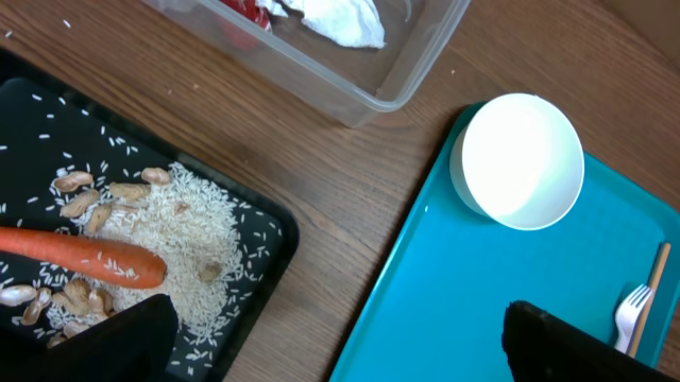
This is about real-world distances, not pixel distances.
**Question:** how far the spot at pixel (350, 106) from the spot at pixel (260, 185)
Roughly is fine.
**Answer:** 10 centimeters

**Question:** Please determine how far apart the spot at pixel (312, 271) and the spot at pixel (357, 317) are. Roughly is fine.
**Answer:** 6 centimeters

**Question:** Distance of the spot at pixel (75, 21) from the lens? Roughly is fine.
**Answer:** 28 centimeters

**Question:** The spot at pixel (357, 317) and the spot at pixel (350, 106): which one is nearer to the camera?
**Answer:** The spot at pixel (350, 106)

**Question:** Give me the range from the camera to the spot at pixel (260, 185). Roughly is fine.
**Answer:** 30 centimeters

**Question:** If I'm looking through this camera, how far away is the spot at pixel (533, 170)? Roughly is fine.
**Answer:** 34 centimeters

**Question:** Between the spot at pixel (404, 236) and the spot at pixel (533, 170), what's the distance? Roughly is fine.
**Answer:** 15 centimeters

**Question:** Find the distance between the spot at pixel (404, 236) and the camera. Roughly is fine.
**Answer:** 32 centimeters

